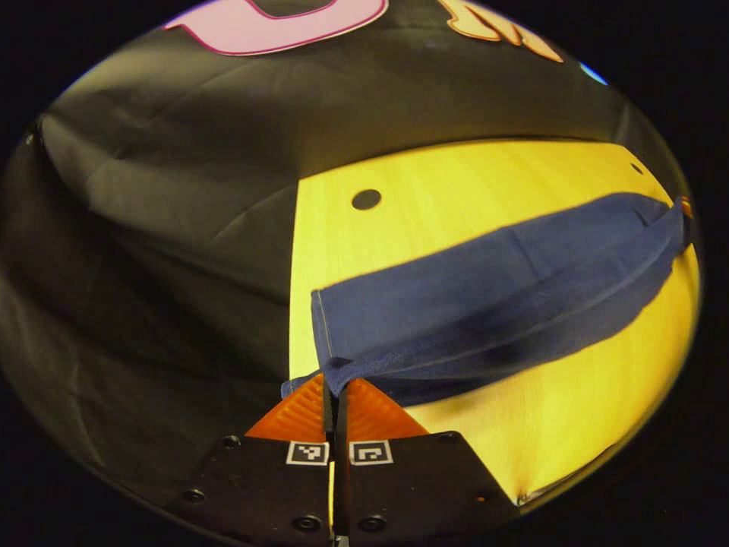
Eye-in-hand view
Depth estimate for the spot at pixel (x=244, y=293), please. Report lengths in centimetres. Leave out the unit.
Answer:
67.4
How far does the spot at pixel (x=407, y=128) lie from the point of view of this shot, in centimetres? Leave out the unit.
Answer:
42.0
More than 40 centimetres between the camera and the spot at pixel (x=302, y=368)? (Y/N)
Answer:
N
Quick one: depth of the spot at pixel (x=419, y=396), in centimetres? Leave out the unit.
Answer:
23.9
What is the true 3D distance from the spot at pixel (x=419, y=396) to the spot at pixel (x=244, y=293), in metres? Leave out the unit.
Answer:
0.618
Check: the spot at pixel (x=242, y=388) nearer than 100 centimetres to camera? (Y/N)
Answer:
Y
